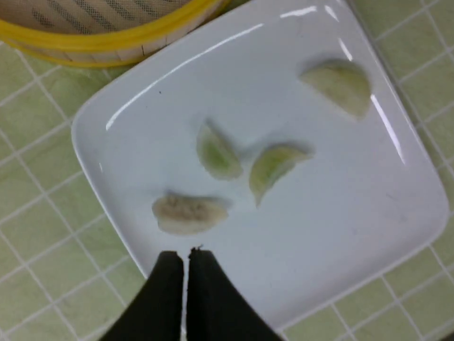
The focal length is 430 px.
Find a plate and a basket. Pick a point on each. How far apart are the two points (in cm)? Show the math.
Plate: at (351, 213), depth: about 34.3 cm
Basket: at (38, 22), depth: about 29.2 cm
Gap in the image plane: about 27.0 cm
Depth gap = 34.3 - 29.2 = 5.1 cm
Straight-line distance = sqrt(gap in the image plane^2 + depth gap^2) = sqrt(27.0^2 + 5.1^2) = 27.5 cm
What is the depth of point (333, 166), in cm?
34.0
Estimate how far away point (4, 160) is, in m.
0.33
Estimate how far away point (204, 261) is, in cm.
10.7
